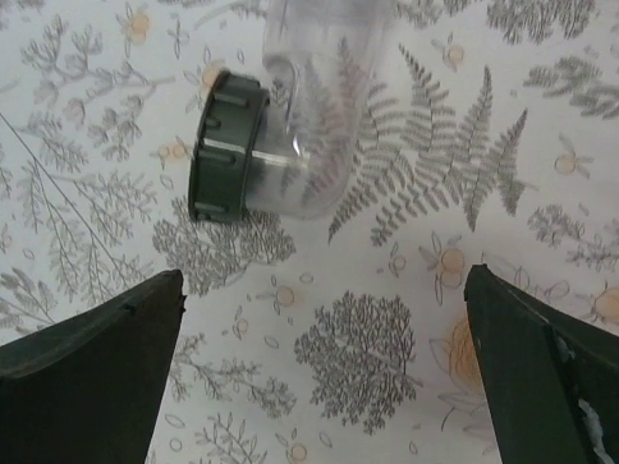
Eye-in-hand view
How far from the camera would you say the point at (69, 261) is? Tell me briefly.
The point at (69, 261) lies at roughly 275 millimeters from the camera.
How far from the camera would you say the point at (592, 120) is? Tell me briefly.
The point at (592, 120) lies at roughly 222 millimeters from the camera.
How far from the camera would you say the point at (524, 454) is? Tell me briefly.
The point at (524, 454) lies at roughly 105 millimeters from the camera.
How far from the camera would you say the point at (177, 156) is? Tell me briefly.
The point at (177, 156) lies at roughly 267 millimeters from the camera.
